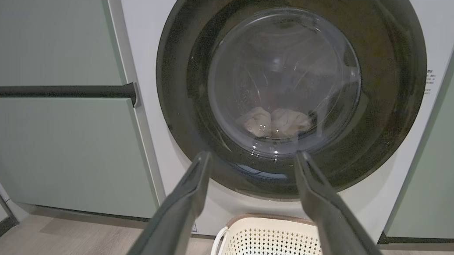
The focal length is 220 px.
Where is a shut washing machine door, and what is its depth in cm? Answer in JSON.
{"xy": [291, 91], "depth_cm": 43.1}
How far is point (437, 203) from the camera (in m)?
0.496
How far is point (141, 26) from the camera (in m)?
0.380
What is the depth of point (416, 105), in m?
0.344
